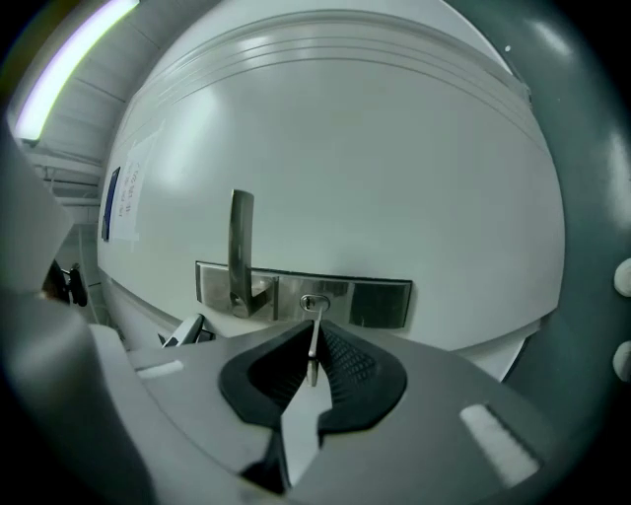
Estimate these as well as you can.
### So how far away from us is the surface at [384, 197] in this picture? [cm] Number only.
17.1

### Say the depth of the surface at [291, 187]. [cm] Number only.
18.1

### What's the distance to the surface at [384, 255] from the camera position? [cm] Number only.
17.4

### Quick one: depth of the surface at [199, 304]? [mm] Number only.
203

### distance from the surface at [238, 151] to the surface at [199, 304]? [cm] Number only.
25.7

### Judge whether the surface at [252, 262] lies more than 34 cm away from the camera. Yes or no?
no

